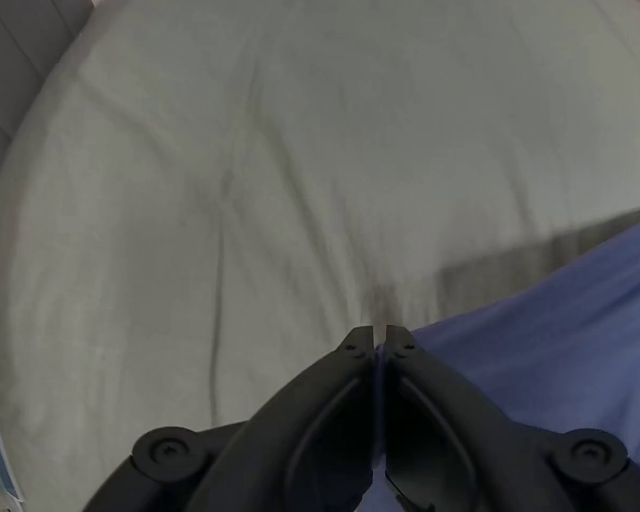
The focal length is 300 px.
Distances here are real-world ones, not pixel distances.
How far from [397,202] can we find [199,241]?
0.478 ft

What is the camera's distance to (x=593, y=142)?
0.584 ft

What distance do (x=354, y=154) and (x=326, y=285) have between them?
0.097 m

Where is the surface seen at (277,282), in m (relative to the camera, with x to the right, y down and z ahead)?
(-0.028, 0.017, 0.198)

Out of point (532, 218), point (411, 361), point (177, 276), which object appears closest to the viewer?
point (411, 361)

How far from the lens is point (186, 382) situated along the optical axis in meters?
0.193

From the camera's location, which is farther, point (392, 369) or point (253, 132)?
point (253, 132)

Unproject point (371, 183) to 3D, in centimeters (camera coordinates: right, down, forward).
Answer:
(3.5, -5.1, 20.4)

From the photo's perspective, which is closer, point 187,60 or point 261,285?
point 261,285

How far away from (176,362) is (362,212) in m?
0.169

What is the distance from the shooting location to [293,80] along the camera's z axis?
24.3 cm

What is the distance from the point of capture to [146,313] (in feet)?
0.690

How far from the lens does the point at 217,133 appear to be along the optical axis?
240mm

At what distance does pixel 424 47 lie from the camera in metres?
0.233

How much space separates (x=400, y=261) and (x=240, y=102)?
197mm

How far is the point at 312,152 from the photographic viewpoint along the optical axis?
0.716 ft

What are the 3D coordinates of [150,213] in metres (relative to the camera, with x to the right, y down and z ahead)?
(-0.144, -0.029, 0.231)

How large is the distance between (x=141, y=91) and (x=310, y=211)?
10.53 inches

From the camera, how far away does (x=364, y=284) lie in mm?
188

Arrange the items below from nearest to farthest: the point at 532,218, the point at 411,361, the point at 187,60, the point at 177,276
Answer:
the point at 411,361 < the point at 532,218 < the point at 177,276 < the point at 187,60

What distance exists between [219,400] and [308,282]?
10.2 cm

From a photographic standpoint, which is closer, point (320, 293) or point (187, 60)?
point (320, 293)

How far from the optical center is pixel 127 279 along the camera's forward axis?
0.220 m
